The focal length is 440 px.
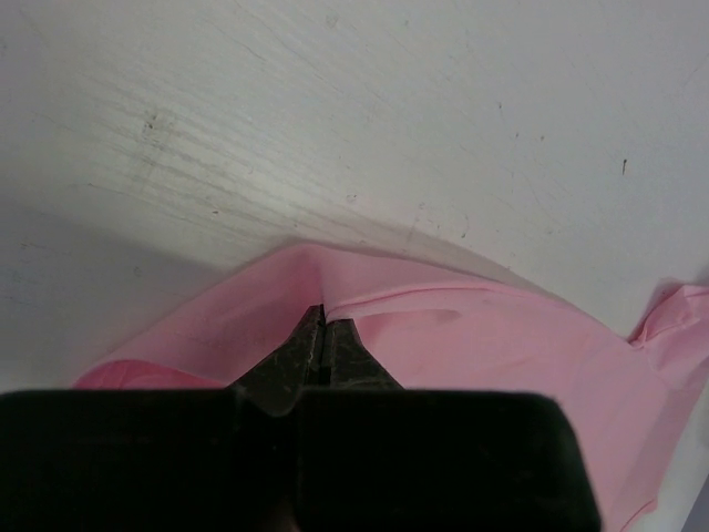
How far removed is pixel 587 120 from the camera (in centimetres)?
23.8

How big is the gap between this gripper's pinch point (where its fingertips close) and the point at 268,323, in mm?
28

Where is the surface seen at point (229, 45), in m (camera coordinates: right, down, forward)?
(-0.035, -0.068, 0.131)

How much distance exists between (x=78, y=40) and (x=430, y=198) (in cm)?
13.6

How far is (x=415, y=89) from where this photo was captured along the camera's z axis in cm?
17.1

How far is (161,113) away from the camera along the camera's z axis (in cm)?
12.6

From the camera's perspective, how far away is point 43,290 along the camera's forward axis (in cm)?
12.2

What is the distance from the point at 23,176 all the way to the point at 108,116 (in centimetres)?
2.7

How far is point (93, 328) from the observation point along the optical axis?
0.431ft

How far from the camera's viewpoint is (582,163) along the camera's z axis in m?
0.24

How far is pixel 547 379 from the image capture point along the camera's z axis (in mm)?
299

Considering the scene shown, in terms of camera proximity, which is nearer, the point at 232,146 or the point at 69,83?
the point at 69,83

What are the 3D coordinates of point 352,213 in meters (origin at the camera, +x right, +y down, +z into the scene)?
(0.003, -0.022, 0.171)

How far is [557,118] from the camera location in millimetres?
223

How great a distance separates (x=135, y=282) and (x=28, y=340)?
0.107 ft

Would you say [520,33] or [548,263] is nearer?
[520,33]

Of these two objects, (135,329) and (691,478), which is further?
(691,478)

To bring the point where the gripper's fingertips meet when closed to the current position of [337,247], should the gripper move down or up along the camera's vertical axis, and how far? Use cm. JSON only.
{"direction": "up", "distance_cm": 2.6}

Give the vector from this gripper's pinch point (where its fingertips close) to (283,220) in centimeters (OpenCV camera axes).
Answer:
(-1.7, -3.5, 0.6)

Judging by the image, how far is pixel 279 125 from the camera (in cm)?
14.6

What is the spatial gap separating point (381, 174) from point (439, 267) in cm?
5.6

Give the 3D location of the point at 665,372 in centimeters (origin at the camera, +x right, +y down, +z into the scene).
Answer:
(27.6, 8.9, 37.1)

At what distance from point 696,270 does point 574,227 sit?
0.22 m

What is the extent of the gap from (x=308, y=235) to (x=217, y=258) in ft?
0.11

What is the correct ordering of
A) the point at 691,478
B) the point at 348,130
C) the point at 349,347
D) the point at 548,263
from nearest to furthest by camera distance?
the point at 349,347 < the point at 348,130 < the point at 548,263 < the point at 691,478

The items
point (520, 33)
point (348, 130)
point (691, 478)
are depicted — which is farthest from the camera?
point (691, 478)

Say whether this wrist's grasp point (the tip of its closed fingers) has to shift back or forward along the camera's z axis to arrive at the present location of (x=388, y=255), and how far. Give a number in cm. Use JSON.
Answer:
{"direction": "forward", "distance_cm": 3.7}
